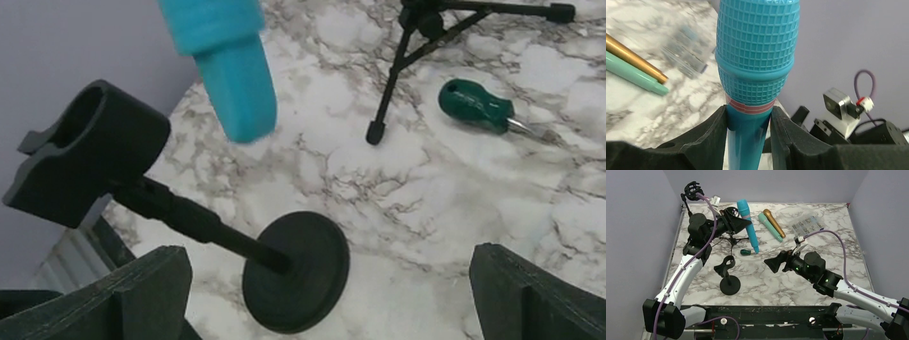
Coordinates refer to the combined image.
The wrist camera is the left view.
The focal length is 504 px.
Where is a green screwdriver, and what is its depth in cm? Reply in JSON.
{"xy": [481, 105], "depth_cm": 38.8}
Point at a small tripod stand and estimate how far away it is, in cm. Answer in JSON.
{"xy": [417, 11], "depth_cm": 41.7}
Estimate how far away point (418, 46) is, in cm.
48.7
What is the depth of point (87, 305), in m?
0.096
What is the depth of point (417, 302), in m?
0.377
